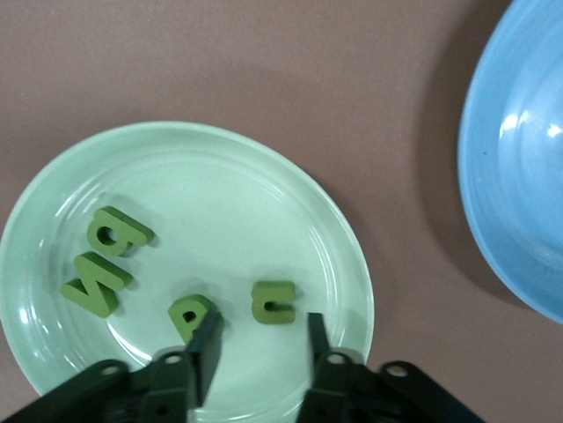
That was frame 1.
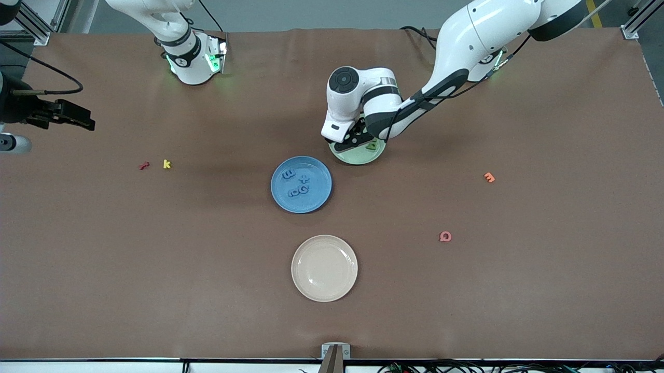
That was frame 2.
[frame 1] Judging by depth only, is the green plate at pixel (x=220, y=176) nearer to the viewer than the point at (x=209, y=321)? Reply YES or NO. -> NO
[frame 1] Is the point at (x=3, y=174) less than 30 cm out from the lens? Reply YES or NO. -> YES
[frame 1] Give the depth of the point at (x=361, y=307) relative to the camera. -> 17.0 cm
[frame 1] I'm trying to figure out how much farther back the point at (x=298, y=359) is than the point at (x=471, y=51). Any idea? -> 3.6 cm
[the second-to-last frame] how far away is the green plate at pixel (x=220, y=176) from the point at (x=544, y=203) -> 16.6 cm
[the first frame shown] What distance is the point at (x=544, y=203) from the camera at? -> 17.2 cm
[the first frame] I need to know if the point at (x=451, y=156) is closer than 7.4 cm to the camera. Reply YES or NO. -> NO
